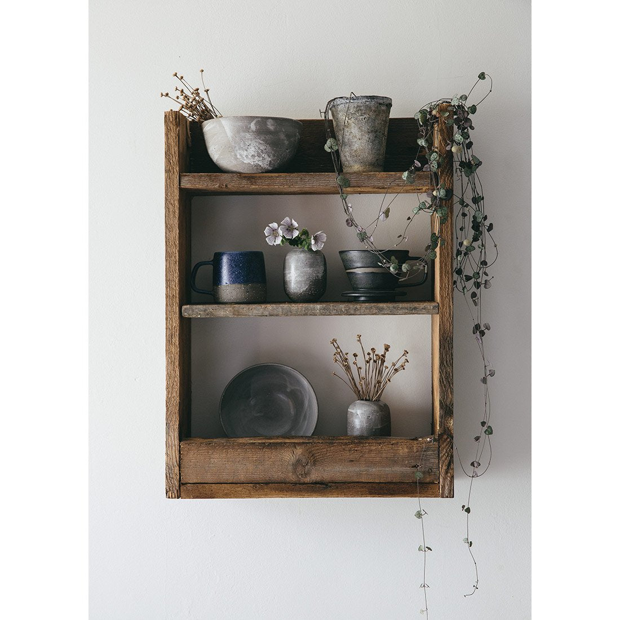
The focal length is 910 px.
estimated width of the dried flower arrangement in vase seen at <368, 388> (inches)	4.6
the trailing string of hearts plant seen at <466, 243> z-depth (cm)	145.1
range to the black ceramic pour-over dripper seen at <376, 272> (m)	1.451
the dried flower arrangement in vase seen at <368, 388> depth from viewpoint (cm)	152.9
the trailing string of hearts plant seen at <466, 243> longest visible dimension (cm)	81.0
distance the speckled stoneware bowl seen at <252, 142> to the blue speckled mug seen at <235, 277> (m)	0.215
